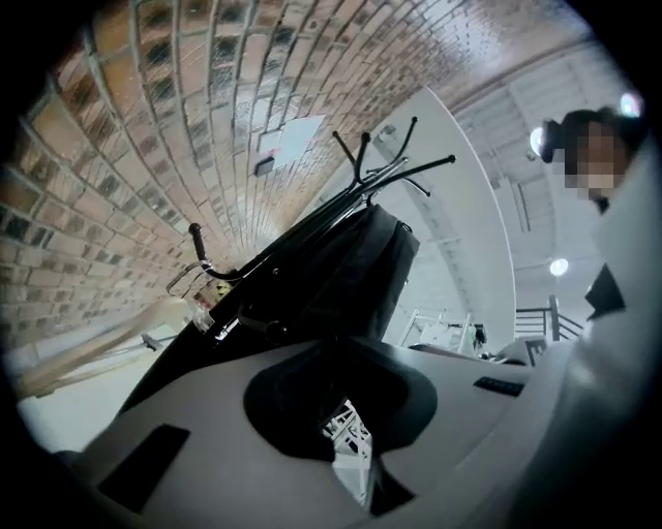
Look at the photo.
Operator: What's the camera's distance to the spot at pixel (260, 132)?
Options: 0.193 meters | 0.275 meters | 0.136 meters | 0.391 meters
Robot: 0.391 meters
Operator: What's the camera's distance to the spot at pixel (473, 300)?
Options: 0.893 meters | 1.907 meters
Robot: 1.907 meters
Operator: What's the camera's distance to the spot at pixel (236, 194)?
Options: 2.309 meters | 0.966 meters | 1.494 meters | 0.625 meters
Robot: 0.625 meters
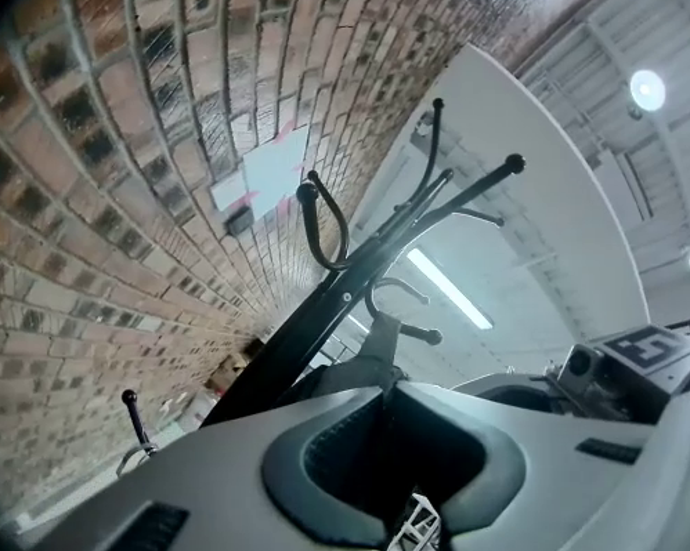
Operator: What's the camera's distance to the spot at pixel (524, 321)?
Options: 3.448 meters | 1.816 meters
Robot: 1.816 meters
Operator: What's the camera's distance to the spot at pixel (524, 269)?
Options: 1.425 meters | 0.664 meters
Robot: 1.425 meters
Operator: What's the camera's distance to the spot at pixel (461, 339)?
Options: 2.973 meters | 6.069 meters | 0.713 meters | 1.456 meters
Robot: 2.973 meters
